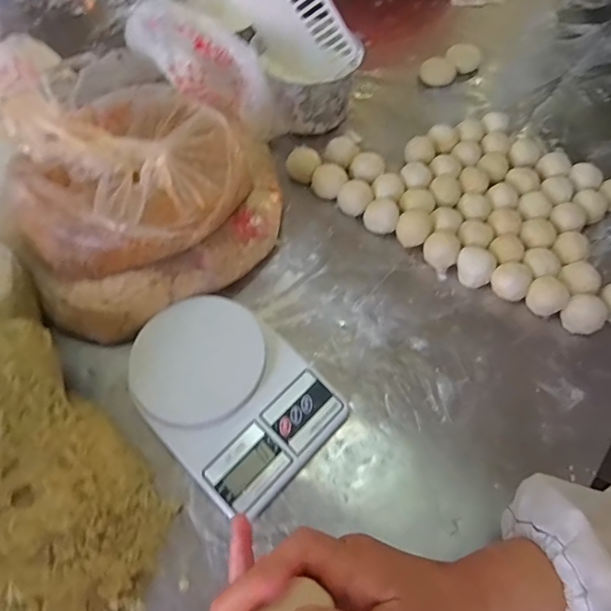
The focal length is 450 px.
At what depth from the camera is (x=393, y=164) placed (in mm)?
634

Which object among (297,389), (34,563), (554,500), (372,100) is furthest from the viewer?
(372,100)

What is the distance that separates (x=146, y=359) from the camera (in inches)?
18.75

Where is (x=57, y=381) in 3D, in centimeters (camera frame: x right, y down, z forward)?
(-22.4, 6.9, 42.3)

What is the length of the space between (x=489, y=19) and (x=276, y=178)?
0.599m

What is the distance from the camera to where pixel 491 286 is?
1.731ft

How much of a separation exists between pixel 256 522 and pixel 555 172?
550 millimetres

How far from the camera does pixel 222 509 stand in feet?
1.394

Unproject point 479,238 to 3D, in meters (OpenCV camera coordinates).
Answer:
(0.209, -0.081, 0.535)

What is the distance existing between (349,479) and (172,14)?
0.615 m

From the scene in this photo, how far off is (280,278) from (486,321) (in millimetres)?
249

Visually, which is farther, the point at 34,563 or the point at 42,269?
the point at 42,269

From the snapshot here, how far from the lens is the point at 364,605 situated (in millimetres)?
254

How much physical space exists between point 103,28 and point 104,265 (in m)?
0.584

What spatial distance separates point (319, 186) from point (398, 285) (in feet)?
0.560

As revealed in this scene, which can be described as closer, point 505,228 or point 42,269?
point 42,269

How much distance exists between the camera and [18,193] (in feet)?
1.487

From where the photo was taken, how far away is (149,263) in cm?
47.5

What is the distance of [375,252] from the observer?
572 millimetres

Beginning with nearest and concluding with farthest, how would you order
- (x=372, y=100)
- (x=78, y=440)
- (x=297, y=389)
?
(x=78, y=440)
(x=297, y=389)
(x=372, y=100)

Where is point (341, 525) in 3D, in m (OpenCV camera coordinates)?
(0.034, 0.204, 0.427)

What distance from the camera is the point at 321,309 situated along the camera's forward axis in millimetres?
530
